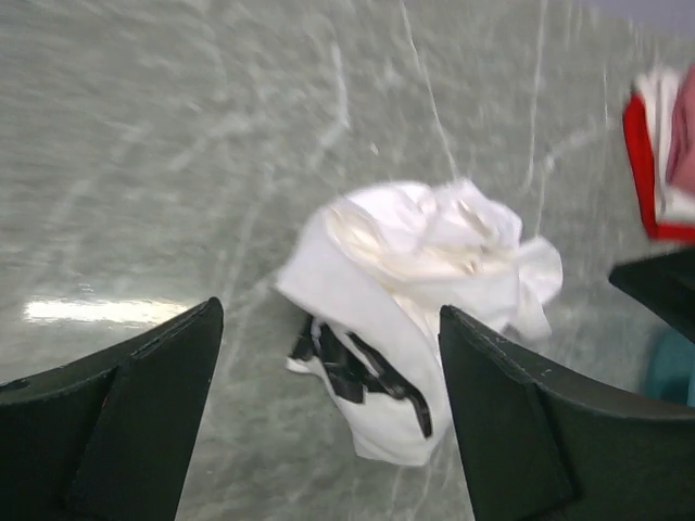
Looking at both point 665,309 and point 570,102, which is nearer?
point 665,309

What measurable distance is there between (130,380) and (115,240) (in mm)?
292

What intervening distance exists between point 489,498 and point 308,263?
0.712 ft

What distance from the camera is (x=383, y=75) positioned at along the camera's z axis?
0.467 meters

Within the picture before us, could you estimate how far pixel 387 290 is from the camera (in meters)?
0.326

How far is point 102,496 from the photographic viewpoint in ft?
0.262

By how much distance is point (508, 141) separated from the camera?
0.502 meters

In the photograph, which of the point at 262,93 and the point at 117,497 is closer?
the point at 117,497

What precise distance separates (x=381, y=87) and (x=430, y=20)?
0.425 ft

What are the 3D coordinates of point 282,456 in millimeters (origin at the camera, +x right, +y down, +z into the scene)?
(-51, 156, 340)

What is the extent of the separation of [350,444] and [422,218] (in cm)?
20.1

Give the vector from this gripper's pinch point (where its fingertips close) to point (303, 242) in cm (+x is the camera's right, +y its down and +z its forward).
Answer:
(-2.6, -3.3, 16.9)

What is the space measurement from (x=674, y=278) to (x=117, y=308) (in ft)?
1.245

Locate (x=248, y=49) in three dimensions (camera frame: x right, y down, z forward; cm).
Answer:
(-9.8, -21.4, 42.2)

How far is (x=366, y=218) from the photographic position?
348 millimetres

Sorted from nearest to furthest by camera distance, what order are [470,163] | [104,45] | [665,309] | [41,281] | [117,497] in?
[117,497]
[665,309]
[41,281]
[104,45]
[470,163]

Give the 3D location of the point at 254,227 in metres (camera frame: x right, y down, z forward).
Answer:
(-0.081, -0.032, 0.380)

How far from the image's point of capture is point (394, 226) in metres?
0.352

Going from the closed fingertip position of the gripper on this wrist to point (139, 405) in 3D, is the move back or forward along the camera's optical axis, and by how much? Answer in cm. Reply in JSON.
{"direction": "back", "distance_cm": 5.7}

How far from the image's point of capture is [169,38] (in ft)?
1.307

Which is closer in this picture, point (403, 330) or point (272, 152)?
point (403, 330)

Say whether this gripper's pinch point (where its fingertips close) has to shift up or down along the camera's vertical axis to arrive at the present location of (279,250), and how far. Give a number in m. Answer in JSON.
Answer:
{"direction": "up", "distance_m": 0.029}

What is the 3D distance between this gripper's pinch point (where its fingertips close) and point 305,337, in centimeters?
21.6

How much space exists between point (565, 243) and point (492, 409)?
45.6 cm

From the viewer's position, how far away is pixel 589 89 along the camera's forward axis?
57.3 cm

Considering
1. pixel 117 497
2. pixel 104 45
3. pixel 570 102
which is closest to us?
pixel 117 497

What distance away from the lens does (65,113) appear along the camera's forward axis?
0.352 metres
